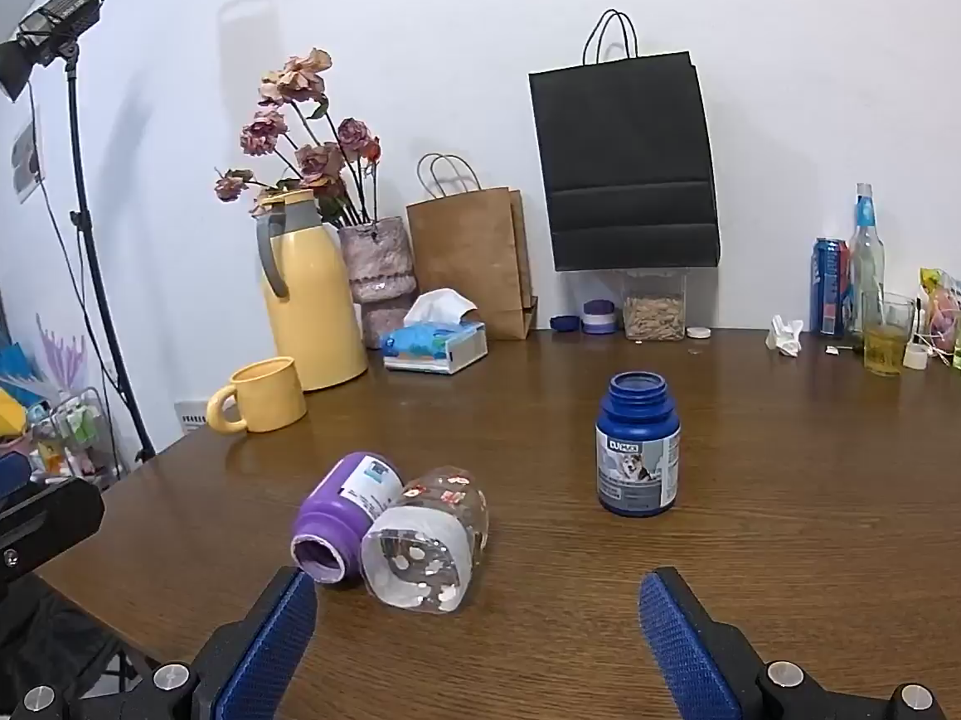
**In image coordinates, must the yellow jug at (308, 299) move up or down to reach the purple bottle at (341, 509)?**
down

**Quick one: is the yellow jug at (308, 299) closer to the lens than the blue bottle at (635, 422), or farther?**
farther

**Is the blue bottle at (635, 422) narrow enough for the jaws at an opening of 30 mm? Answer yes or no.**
no

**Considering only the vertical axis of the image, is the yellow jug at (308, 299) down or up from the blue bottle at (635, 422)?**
up

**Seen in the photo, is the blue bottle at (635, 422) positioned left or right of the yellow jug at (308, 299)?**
right

